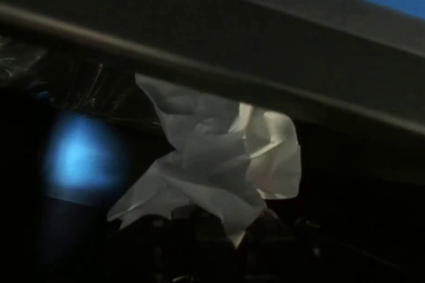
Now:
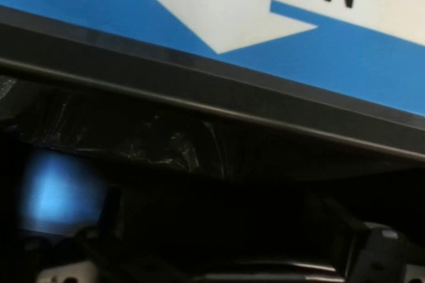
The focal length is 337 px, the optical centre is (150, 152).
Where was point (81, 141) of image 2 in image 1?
[117, 108]
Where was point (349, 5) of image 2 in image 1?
out of view
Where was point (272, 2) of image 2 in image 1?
out of view
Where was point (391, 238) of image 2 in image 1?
on the gripper
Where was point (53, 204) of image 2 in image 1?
[80, 170]
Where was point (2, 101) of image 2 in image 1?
[35, 67]
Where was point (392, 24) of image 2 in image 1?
out of view
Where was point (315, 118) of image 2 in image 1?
out of view
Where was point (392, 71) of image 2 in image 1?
out of view
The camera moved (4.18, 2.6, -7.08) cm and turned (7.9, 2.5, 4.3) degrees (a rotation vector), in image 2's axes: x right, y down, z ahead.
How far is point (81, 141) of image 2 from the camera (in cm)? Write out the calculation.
Match in image 1: (117, 108)
Lens distortion: small
With the camera's turn undone = (117, 108) rotated by (-7.9, -2.5, -4.3) degrees = (101, 158)
Parallax in x = 101 - 81 = 20 px
Pixels from centre = 101 - 150 = -49 px
Depth = (focal length * move right - pixels from centre * move ahead) / parallax = (337 * 4.18 - (-49) * (-7.08)) / 20 = (1408.66 - 346.92) / 20 = 1061.74 / 20 = 53.1 cm
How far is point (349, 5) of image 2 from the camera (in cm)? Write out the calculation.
Match in image 1: out of view, so can't triangulate
Depth by eye ≈ 18.0 cm
